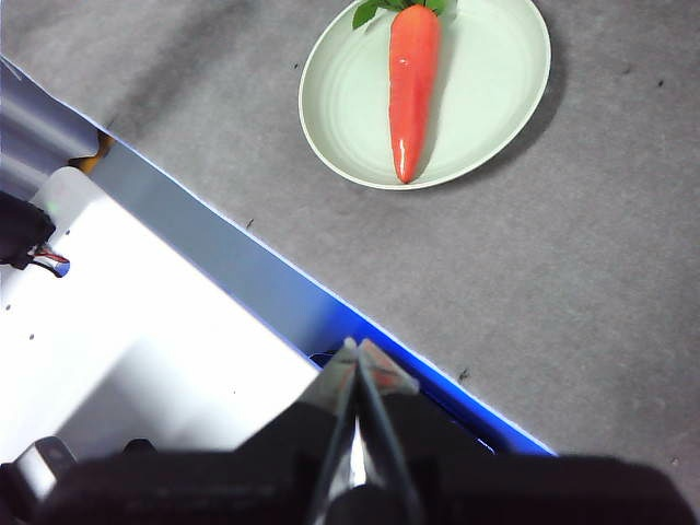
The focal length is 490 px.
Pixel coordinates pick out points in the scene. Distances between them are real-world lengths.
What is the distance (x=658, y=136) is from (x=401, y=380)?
0.317 metres

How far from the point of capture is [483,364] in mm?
326

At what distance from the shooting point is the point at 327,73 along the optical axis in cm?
42.7

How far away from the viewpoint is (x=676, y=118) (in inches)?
13.14

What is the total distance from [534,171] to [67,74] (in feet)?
1.709

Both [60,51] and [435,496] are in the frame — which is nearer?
[435,496]

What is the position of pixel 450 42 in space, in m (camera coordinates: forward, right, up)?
(0.409, 0.075, 0.181)

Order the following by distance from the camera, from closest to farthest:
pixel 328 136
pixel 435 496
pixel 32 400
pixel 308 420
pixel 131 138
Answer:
1. pixel 435 496
2. pixel 308 420
3. pixel 328 136
4. pixel 32 400
5. pixel 131 138

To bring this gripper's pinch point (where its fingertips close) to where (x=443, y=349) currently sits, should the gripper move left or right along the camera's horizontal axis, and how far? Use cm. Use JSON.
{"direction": "right", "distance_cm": 5.8}

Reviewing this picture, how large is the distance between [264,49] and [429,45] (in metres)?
0.177

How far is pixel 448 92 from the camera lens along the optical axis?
0.395m

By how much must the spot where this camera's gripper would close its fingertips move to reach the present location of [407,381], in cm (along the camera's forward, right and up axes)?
(-2.5, 1.1, -0.1)

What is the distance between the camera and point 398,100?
14.78 inches

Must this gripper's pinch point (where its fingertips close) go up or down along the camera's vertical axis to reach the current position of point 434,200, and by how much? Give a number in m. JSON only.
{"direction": "up", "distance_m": 0.072}

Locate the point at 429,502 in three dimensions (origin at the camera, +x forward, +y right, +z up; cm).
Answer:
(6.5, 0.9, -3.1)

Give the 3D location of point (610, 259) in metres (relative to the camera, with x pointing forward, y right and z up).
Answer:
(0.320, 0.163, 0.001)

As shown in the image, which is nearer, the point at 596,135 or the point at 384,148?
the point at 596,135

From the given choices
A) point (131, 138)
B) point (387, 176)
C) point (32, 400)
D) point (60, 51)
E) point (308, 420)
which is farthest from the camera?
point (60, 51)

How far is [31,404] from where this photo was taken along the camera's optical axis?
44.8cm

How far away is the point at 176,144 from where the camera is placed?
1.554 feet

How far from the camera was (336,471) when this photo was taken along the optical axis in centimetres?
9.5

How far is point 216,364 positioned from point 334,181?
0.185 m

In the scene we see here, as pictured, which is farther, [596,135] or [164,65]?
[164,65]

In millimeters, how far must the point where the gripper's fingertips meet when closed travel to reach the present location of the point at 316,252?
262

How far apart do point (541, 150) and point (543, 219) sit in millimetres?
54

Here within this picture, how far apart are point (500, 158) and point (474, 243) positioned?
0.069 meters

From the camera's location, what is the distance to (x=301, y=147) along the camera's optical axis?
42.8 cm
